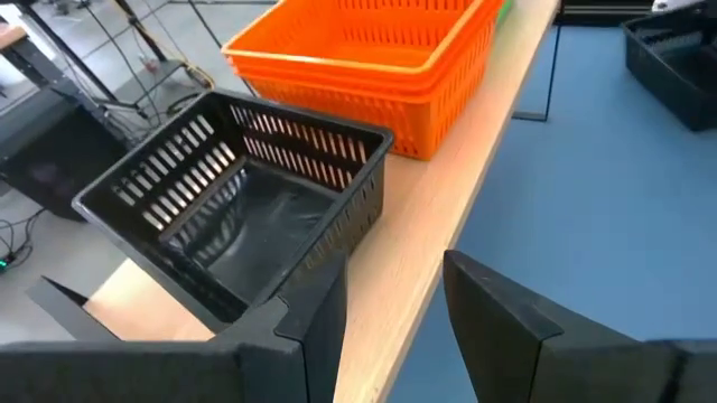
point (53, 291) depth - 196 millimeters
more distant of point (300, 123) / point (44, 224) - point (44, 224)
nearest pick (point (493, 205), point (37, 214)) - point (493, 205)
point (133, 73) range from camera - 2996 millimeters
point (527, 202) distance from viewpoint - 363 millimeters
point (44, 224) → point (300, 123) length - 2771 millimeters
